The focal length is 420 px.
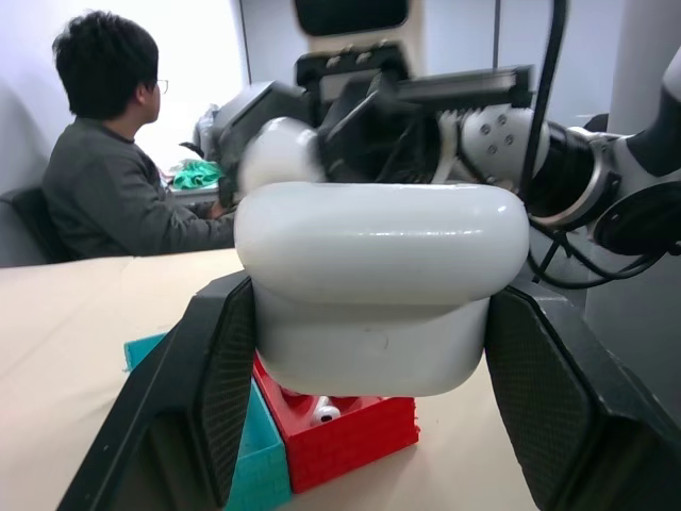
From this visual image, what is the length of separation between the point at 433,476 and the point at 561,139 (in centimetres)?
21.5

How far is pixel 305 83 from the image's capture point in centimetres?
15.2

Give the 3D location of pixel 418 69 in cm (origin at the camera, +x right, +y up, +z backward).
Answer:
(2.7, 6.6, -14.8)

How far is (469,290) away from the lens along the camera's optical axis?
7.8cm

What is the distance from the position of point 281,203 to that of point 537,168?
8.41 inches

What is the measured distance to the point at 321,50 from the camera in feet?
0.501

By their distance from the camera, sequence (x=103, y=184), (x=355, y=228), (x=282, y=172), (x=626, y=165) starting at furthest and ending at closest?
1. (x=103, y=184)
2. (x=626, y=165)
3. (x=282, y=172)
4. (x=355, y=228)

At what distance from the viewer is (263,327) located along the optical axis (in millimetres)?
90

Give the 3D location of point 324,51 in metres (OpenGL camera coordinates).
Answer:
(-0.006, 0.074, -0.153)

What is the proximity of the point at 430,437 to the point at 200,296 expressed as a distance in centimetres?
25.0

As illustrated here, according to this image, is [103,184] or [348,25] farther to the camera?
[103,184]

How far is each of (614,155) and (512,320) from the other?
23.6 centimetres

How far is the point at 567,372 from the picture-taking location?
0.062 meters

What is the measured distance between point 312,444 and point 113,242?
0.816 meters

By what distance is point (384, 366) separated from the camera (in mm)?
87

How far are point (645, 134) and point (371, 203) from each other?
255 millimetres

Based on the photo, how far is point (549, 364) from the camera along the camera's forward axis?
66 millimetres

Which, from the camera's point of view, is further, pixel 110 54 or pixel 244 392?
pixel 110 54

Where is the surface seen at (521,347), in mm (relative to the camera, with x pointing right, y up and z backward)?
(33, -17, -77)

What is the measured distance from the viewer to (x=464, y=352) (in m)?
0.088

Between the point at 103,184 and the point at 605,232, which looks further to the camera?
the point at 103,184

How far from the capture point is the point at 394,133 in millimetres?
141

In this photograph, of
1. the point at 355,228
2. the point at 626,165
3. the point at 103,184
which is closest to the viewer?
the point at 355,228
